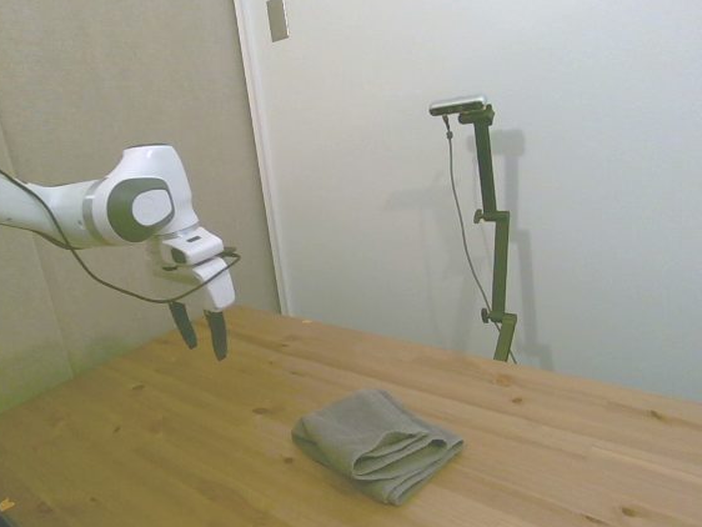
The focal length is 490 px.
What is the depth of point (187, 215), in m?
0.749
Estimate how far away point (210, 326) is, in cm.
77.6
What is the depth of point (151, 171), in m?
0.695
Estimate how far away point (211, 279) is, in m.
0.718
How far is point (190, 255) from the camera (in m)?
0.705
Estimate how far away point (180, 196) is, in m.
0.732
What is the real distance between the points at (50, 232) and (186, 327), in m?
0.275
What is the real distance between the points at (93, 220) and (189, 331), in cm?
28.8
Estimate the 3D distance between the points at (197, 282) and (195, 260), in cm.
5.1
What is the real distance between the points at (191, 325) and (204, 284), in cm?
17.0
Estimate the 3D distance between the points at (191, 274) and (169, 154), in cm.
18.1
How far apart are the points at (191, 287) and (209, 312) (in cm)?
4.7
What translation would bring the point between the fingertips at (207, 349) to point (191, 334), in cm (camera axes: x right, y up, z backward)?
-3.3, 2.2, -2.3
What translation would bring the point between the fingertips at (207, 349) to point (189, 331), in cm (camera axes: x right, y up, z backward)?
-3.6, 2.7, -1.9
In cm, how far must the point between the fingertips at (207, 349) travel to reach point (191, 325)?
5.4
